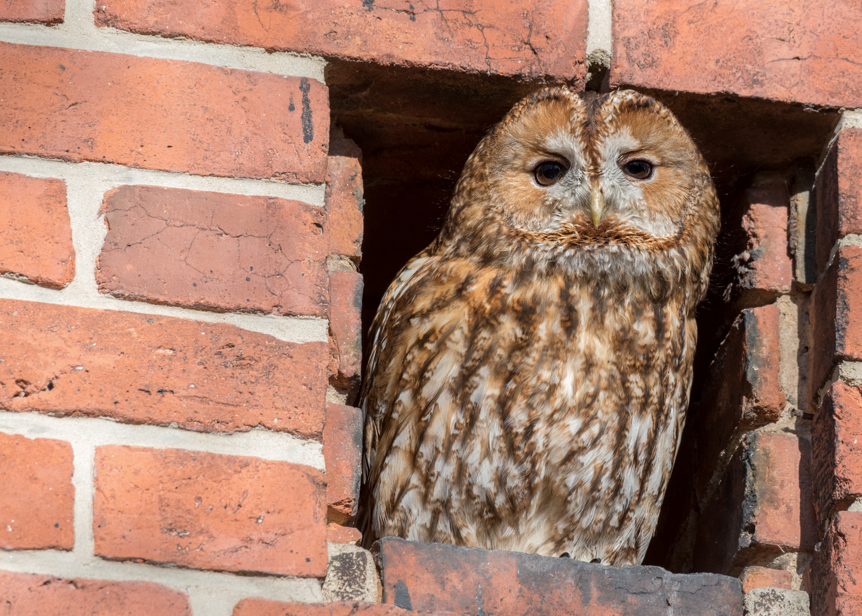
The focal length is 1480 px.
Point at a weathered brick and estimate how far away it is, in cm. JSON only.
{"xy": [542, 583], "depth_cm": 84.5}
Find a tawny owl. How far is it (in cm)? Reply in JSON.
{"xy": [543, 336], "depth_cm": 98.0}
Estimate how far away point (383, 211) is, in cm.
119.2
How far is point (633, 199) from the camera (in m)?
1.049
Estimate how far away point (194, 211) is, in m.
0.842
